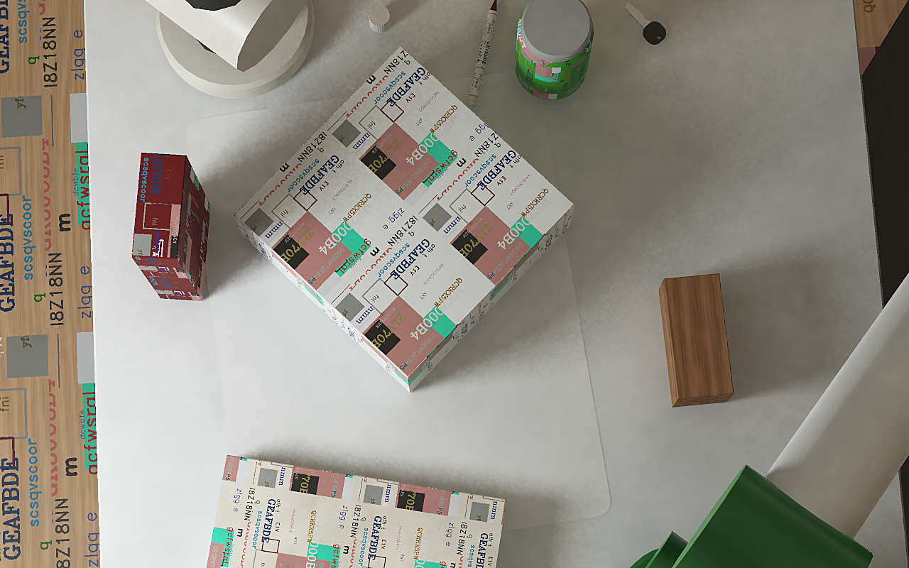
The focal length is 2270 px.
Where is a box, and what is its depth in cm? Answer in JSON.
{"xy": [405, 218], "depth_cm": 192.8}
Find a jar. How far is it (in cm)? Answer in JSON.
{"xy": [553, 47], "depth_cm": 191.2}
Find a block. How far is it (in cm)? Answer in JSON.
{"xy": [695, 340], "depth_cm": 193.9}
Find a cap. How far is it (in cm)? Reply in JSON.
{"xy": [379, 19], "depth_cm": 202.7}
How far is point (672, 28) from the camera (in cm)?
204.8
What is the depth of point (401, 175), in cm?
193.6
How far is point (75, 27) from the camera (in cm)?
282.8
